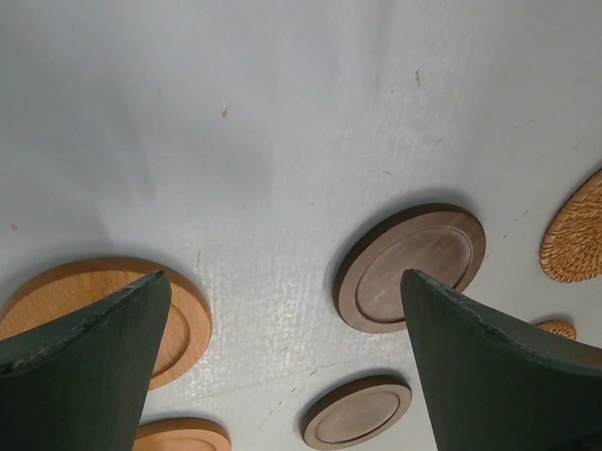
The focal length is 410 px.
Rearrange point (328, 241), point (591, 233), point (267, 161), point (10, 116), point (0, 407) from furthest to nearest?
point (591, 233) > point (328, 241) > point (267, 161) > point (10, 116) > point (0, 407)

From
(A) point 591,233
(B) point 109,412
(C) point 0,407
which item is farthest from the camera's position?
(A) point 591,233

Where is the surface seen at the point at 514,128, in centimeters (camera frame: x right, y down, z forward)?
(9.8, -4.5, 18.9)

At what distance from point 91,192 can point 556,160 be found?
0.219 meters

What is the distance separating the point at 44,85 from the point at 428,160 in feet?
0.493

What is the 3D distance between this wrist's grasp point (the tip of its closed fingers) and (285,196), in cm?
3.8

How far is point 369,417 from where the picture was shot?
1.037ft

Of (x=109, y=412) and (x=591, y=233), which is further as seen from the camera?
(x=591, y=233)

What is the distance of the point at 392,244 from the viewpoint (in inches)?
7.92

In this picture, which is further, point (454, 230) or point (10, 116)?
point (454, 230)

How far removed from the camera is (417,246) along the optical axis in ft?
0.684

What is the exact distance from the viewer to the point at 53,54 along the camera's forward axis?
0.373ft

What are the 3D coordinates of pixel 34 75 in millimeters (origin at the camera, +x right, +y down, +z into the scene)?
(-78, -44, 115)

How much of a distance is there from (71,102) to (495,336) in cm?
13.3

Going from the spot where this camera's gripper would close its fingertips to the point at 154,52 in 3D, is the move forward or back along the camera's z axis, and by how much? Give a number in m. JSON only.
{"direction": "back", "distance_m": 0.027}

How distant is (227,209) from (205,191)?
0.013 m

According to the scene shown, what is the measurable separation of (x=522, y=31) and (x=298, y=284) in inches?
5.72

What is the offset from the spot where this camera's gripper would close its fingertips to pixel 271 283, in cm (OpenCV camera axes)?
(-0.8, 0.9, 5.0)

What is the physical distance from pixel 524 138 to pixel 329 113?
104 millimetres

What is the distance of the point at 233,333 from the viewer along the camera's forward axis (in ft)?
0.700

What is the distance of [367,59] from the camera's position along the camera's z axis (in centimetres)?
14.7

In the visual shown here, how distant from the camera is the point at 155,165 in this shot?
144 mm

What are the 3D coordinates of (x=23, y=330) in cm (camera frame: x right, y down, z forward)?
(-11.4, 4.3, 16.1)

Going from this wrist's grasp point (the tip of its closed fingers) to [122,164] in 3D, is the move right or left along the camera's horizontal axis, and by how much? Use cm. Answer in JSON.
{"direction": "left", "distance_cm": 5.6}

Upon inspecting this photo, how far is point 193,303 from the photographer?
18.2 centimetres

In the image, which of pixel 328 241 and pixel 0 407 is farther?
pixel 328 241

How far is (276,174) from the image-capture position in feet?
0.535
